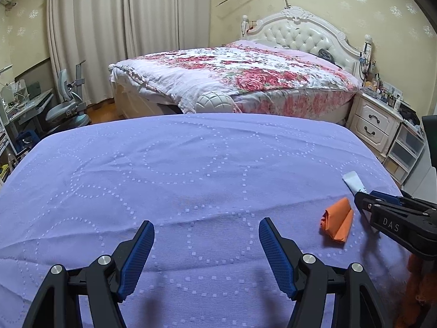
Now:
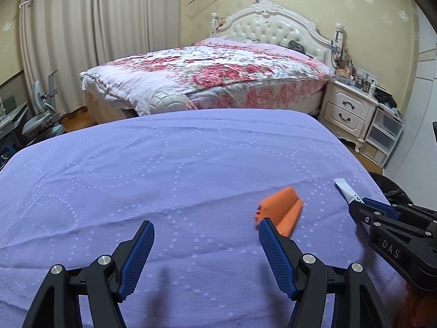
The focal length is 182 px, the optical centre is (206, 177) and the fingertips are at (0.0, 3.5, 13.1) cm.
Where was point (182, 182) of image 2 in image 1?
[250, 186]
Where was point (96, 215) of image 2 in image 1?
[158, 214]
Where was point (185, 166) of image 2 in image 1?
[251, 170]
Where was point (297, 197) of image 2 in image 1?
[350, 207]
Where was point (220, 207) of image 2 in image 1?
[289, 212]
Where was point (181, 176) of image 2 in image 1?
[248, 179]
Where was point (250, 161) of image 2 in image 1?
[307, 170]
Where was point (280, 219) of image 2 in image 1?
[339, 226]
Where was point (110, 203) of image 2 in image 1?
[174, 202]
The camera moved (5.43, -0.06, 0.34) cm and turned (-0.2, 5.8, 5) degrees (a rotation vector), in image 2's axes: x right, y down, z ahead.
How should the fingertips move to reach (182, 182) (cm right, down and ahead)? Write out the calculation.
Same point in image 1: (250, 186)
Lens distortion: small
Without the rotation = (250, 186) rotated by (0.2, -5.8, -5) degrees = (231, 182)
Shift in x = 231 − 182 = 49 px
Pixels from centre = 231 − 206 = 25 px
Depth = (focal length × move right − pixels from centre × move ahead) ÷ shift = (182 × 5.43 − 25 × 0.34) ÷ 49 = (988.26 − 8.5) ÷ 49 = 979.76 ÷ 49 = 20.0 cm
Right of the camera = (x − centre x) × depth ÷ focal length = (182 − 206) × 20.0 ÷ 182 = -2.6 cm
Down from the camera = (y − centre y) × depth ÷ focal length = (182 − 177) × 20.0 ÷ 182 = 0.5 cm
From the fingertips = (right, down, depth) − fingertips = (-2.6, 0.5, 20.0) − (0.0, 3.5, 13.1) = (-2.6, -3.0, 6.9) cm
Between the fingers? no
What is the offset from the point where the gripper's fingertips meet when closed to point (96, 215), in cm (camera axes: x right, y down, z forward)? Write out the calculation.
Same point in image 1: (158, 214)
Lens distortion: too large to triangulate
Depth by eye ≈ 15.9 cm
Right of the camera ≈ -11.3 cm
Down from the camera ≈ 4.0 cm
From the fingertips = (right, down, depth) − fingertips = (-11.3, 4.0, 15.9) − (0.0, 3.5, 13.1) = (-11.3, 0.5, 2.8) cm
Between the fingers? no
